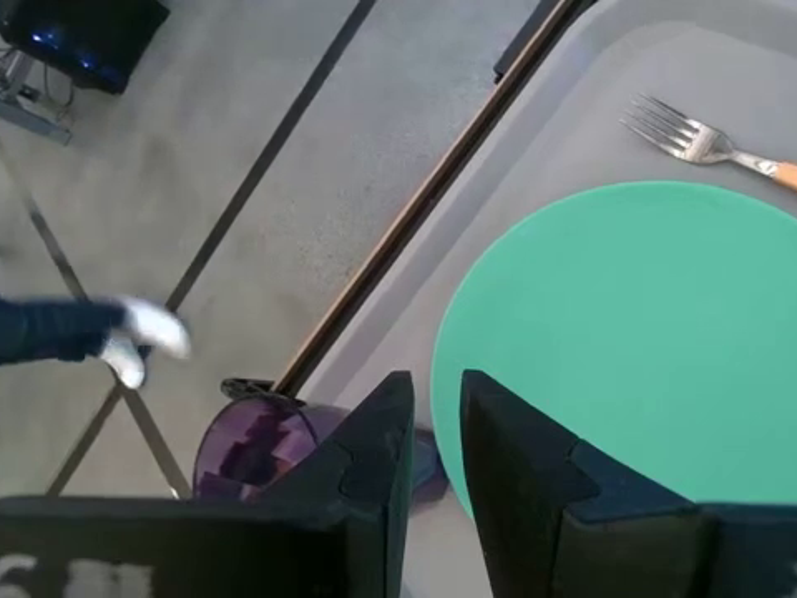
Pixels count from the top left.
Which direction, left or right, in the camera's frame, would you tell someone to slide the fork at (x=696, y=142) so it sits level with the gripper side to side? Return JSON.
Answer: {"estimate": "left"}
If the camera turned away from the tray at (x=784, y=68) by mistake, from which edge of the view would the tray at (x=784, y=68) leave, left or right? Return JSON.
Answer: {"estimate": "right"}
